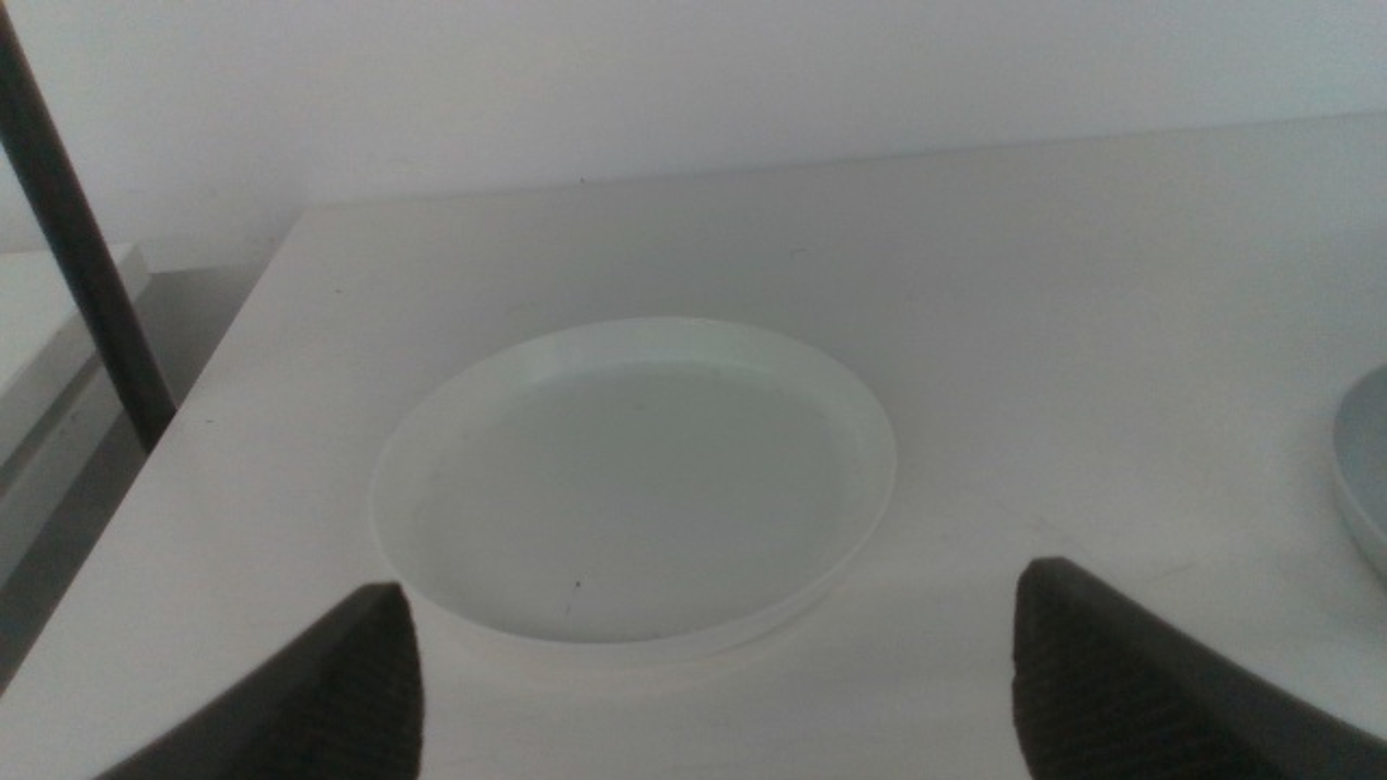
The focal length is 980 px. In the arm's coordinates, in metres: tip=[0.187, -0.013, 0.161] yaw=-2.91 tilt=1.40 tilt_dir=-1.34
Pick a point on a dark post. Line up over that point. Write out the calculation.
Dark post: pixel (79, 217)
Going straight down, the gripper lands: below the image
Offset right in the image ~ -0.243 m
Offset up in the image ~ 0.281 m
Image right, in the arm's axes = (cos(yaw), sin(yaw)) = (cos(-2.91), sin(-2.91)) = (-0.973, -0.230)
Image up, in the arm's axes = (-sin(yaw), cos(yaw)) = (0.230, -0.973)
Move = offset right * image right + offset up * image up = -0.243 * (-0.973, -0.230) + 0.281 * (0.230, -0.973) = (0.301, -0.218) m
New position = tip + move = (0.187, -0.013) + (0.301, -0.218) = (0.488, -0.231) m
Distance to move = sqrt(0.301**2 + (-0.218)**2) = 0.372 m
Already lined up (within 0.02 m)? 0.372 >= 0.02, so no
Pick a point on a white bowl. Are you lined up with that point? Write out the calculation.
White bowl: pixel (631, 477)
Going straight down, the gripper lands: below the image
Offset right in the image ~ -0.032 m
Offset up in the image ~ 0.212 m
Image right, in the arm's axes = (cos(yaw), sin(yaw)) = (cos(-2.91), sin(-2.91)) = (-0.973, -0.230)
Image up, in the arm's axes = (-sin(yaw), cos(yaw)) = (0.230, -0.973)
Move = offset right * image right + offset up * image up = -0.032 * (-0.973, -0.230) + 0.212 * (0.230, -0.973) = (0.080, -0.199) m
New position = tip + move = (0.187, -0.013) + (0.080, -0.199) = (0.267, -0.212) m
Distance to move = sqrt(0.080**2 + (-0.199)**2) = 0.214 m
Lined up (within 0.02 m)? 0.214 >= 0.02, so no
